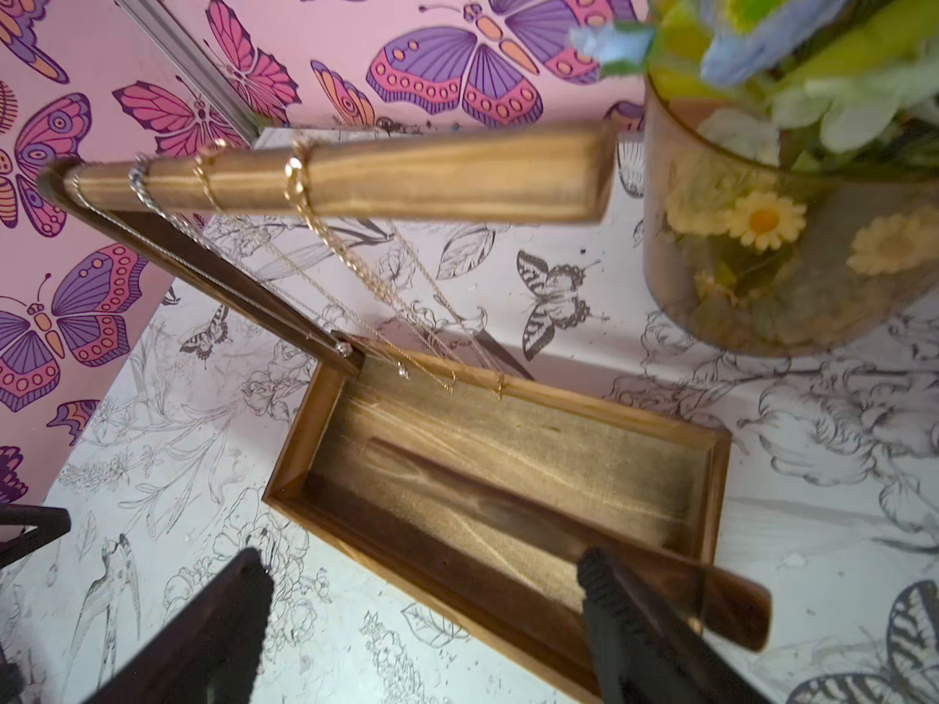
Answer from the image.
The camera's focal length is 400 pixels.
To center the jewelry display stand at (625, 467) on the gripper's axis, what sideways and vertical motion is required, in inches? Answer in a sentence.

It's 5.3 inches to the right and 3.8 inches down in the gripper's frame.

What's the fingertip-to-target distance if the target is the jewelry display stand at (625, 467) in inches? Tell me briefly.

roughly 8.5 inches

